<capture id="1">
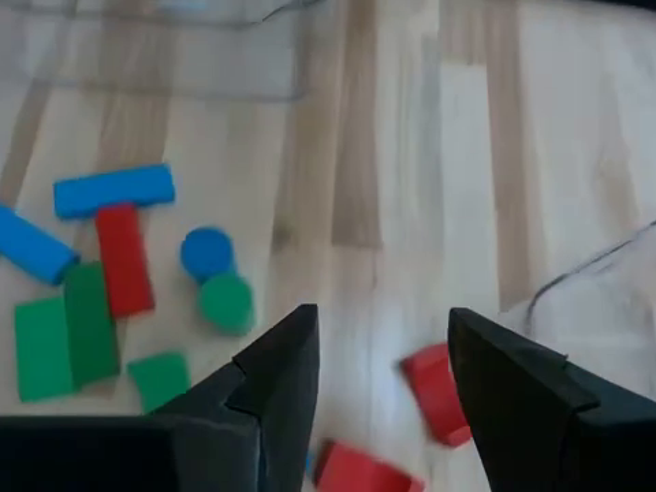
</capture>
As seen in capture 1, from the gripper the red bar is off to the left.
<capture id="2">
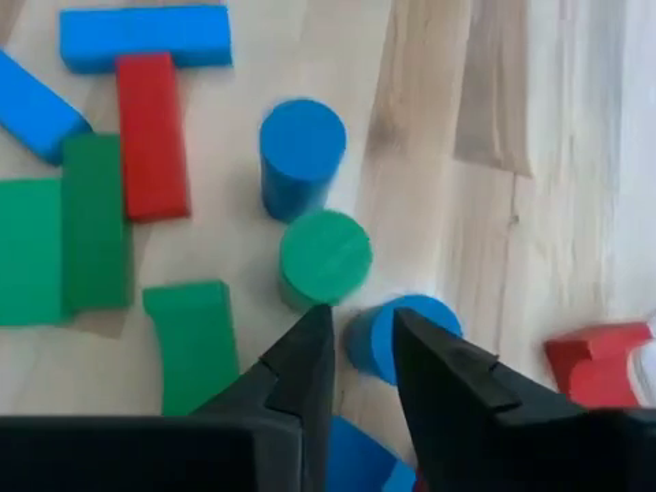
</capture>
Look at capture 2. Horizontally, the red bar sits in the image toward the left.
